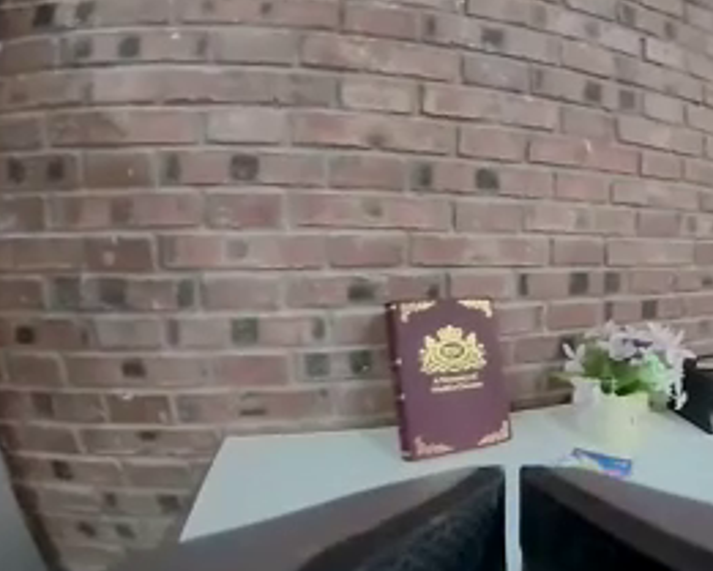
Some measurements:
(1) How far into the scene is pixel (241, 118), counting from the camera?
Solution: 58.5 centimetres.
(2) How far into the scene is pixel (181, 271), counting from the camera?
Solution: 62.0 centimetres.
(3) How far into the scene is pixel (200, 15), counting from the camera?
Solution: 55.3 centimetres.
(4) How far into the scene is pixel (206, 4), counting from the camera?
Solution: 55.0 centimetres.
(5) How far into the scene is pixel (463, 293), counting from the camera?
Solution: 64.2 centimetres.
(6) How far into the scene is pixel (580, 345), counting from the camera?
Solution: 63.6 centimetres.
